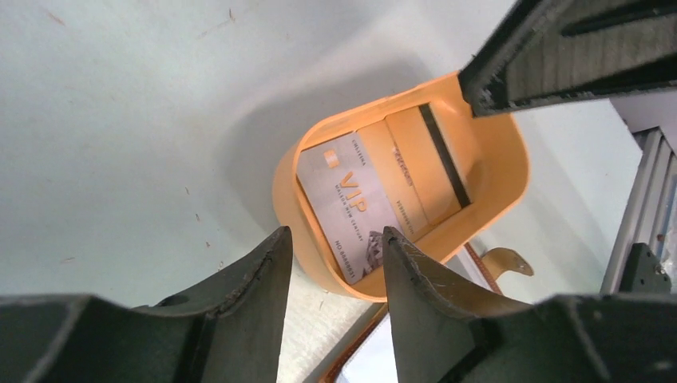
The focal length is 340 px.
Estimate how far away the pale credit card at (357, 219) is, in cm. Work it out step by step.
Actual span ≈ 8.5 cm
Edge pixels: (322, 143), (379, 265)
Span in pixels = √((379 − 322)² + (265 − 143)²) = 135 px
Distance from the camera = focal length × actual span ÷ span in pixels = 340 × 8.5 ÷ 135 = 21.4 cm
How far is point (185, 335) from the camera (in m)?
0.05
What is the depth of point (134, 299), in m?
0.16
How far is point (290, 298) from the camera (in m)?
0.19
